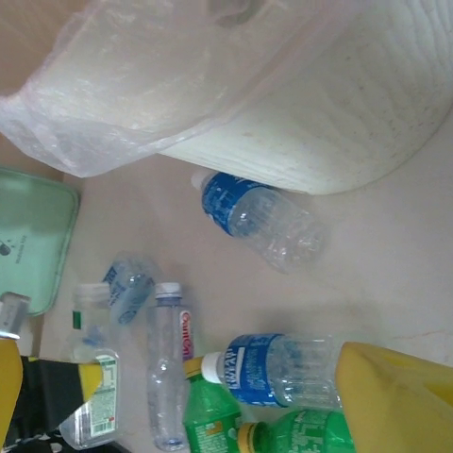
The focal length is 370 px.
Imagine sliding the green bottle at pixel (211, 415) to where the yellow cap at pixel (191, 365) is: how far left/right, up/down and forward/back does it go, by the camera's axes? Use cm. 2 to the left, then 4 up, then 4 forward
Is 33 centimeters of forward travel too little to carry the fingertips to the point where they line up with the white cap at pixel (209, 360)? True or false? False
Keeping the white cap at pixel (209, 360) still, would the gripper need to go left to be in line with it? True or false? False
